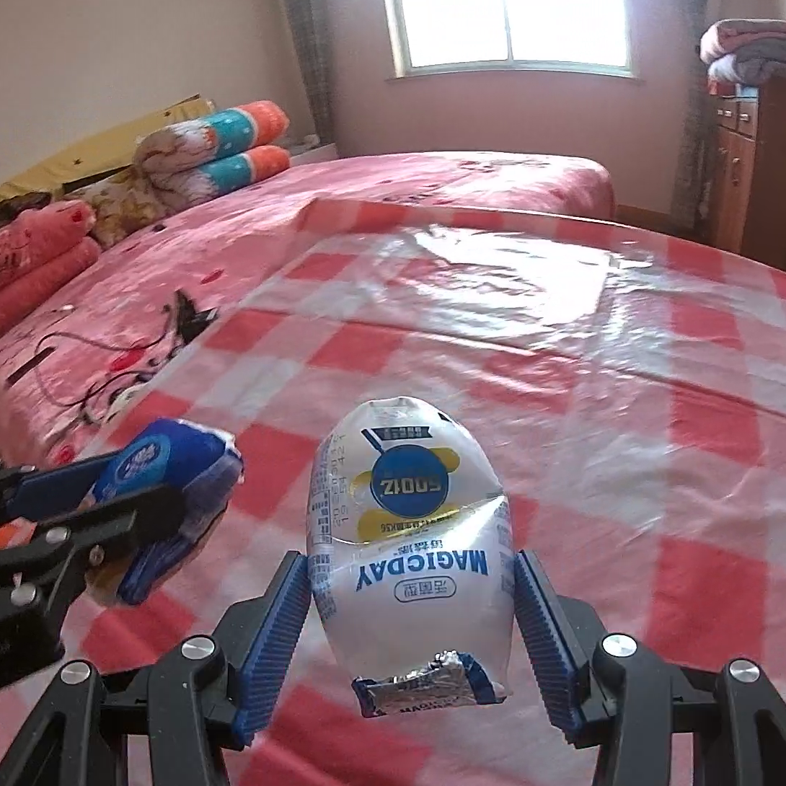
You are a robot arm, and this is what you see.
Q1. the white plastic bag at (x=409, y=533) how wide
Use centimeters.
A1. 5.3 centimeters.

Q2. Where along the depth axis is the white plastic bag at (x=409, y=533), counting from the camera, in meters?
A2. 0.117 meters.

